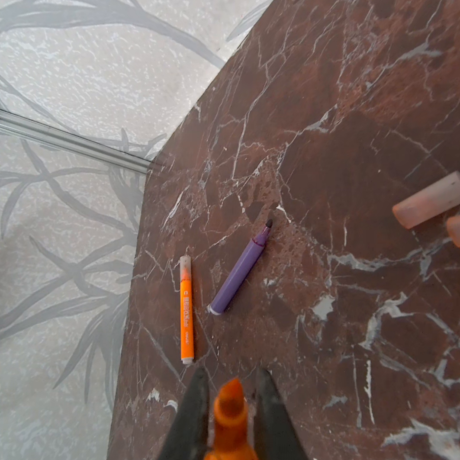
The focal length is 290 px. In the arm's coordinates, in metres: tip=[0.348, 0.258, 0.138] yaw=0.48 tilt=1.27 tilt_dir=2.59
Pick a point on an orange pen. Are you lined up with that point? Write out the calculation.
Orange pen: at (230, 429)
Spot straight below the gripper: (429, 380)
Gap right in the image ≈ 0.023 m, ignoring height (the point only appears left of the landing spot because of the viewpoint)
Gap up in the image ≈ -0.010 m
Image right, in the arm's axes = (cos(yaw), sin(yaw)) = (cos(0.48), sin(0.48)) = (0.887, 0.462)
Image up, in the arm's axes = (-sin(yaw), cos(yaw)) = (-0.462, 0.887)
Move = gap right × image right + gap up × image up = 0.023 × (0.887, 0.462) + (-0.010) × (-0.462, 0.887) = (0.025, 0.002) m
New position = tip + move = (0.348, 0.258) + (0.025, 0.002) = (0.373, 0.260) m
Distance to move = √(0.025² + 0.002²) = 0.025 m
Lined up (within 0.02 m)? 0.025 ≥ 0.02, so no
